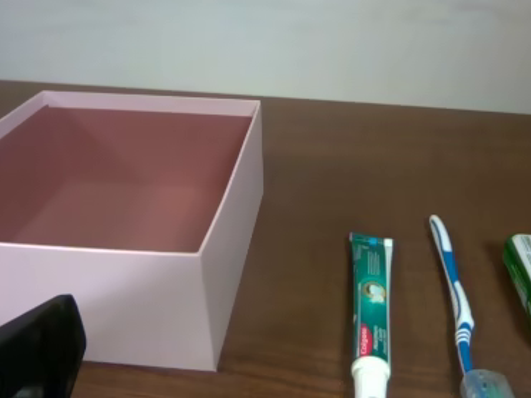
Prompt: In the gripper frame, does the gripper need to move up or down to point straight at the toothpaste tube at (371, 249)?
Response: To aim directly at the toothpaste tube at (371, 249), the end effector must shift, in its own frame, down.

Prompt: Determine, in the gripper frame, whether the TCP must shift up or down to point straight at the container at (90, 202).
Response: In the tool frame, pointing straight at the container at (90, 202) requires the gripper to move down.

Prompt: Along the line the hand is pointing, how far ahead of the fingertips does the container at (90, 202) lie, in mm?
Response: About 287 millimetres, forward only.

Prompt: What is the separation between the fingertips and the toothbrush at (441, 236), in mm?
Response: About 297 millimetres from the toothbrush at (441, 236).

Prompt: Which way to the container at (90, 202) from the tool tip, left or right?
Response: It's left for the container at (90, 202).

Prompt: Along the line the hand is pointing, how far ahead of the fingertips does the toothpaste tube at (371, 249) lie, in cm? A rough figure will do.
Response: I'd say 22 centimetres.

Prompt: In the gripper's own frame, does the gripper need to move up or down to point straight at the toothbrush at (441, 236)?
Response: In the end effector's frame, pointing straight at the toothbrush at (441, 236) requires the gripper to move down.

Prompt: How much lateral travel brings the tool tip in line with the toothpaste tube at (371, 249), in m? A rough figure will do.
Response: For the toothpaste tube at (371, 249): 0.05 metres to the right.

